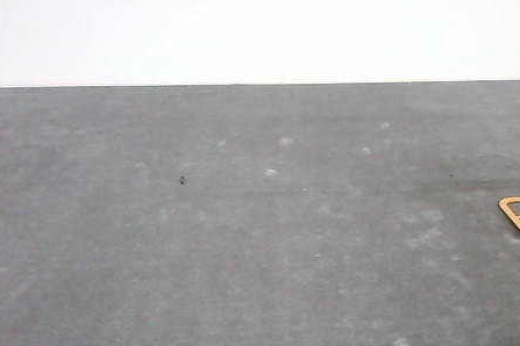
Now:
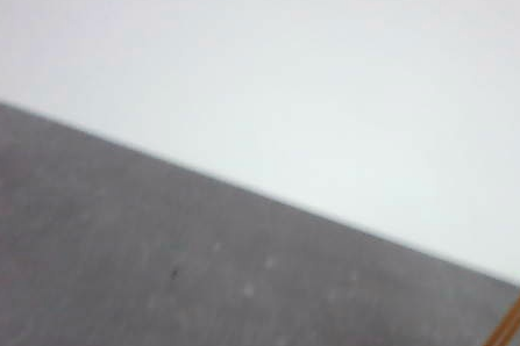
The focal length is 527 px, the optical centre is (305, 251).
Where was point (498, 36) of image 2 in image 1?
out of view
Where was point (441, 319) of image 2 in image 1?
[501, 135]
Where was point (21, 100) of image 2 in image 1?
out of view
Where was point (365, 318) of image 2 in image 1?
[413, 158]
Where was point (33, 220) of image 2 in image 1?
[13, 176]
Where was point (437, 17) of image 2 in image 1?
out of view
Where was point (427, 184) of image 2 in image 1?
out of view
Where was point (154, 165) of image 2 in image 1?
[131, 93]
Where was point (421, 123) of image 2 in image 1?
out of view
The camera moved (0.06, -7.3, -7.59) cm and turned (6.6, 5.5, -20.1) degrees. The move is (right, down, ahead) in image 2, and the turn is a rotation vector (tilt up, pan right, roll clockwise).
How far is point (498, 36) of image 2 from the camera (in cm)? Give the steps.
Match in image 1: out of view, so can't triangulate
Depth by eye: about 66.0 cm
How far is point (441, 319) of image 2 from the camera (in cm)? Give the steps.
Match in image 1: (501, 135)
Lens distortion: small
Corrected for the turn = (501, 135) rotated by (-6.6, -5.5, 20.1) degrees = (460, 261)
Shift in y = 261 - 319 = -58 px
Pixels from centre = 261 - 251 = 10 px
Depth = (focal length * move down - pixels from centre * move ahead) / shift = (527 * (-7.3) - 10 * (-7.59)) / (-58) = (-3847.1 - (-75.9)) / (-58) = -3771.2 / (-58) = 65.0 cm
